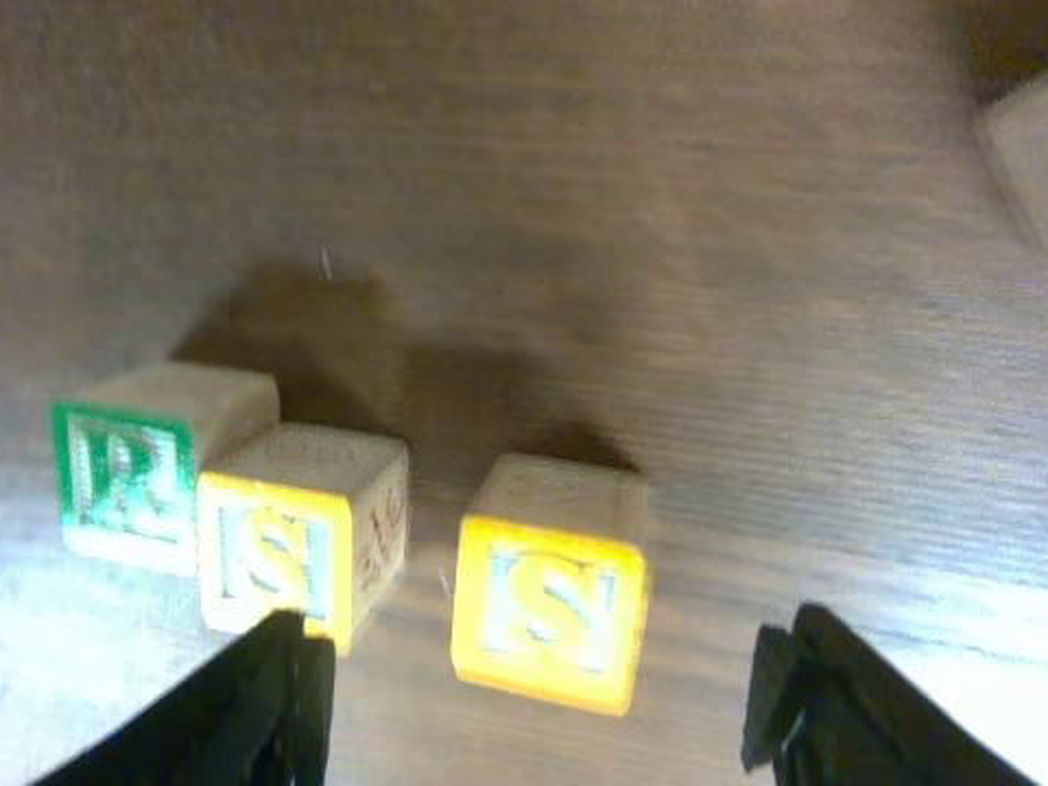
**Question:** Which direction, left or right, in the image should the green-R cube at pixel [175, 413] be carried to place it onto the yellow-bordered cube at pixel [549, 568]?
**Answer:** right

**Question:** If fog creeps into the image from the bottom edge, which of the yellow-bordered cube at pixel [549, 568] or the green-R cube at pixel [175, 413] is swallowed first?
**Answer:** the yellow-bordered cube

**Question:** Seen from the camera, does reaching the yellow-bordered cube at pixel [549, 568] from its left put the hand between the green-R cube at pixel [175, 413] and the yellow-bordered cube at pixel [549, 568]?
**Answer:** yes

